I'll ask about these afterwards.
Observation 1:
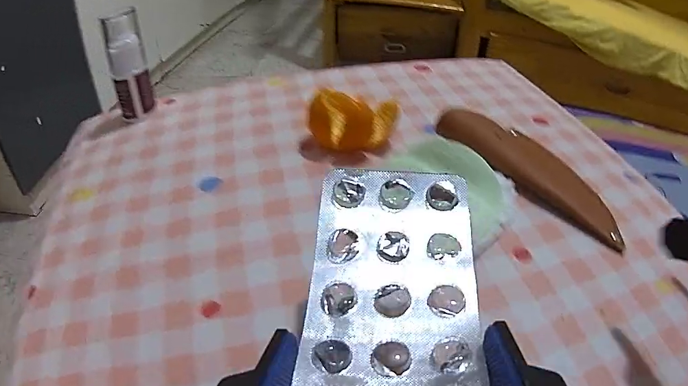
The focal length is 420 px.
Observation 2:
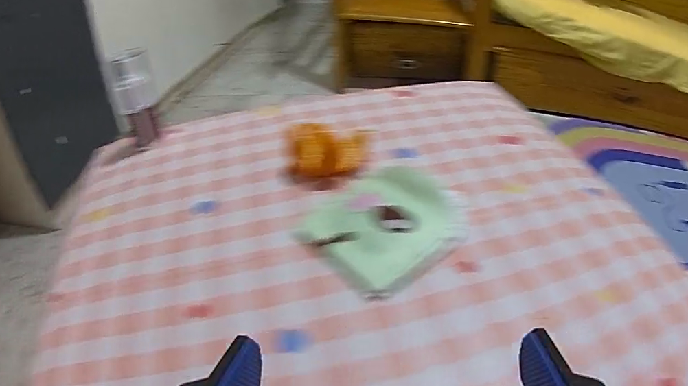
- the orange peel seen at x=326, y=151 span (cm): 6
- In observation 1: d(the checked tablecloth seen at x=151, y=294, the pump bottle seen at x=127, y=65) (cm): 21
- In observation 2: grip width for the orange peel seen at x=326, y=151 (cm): 4
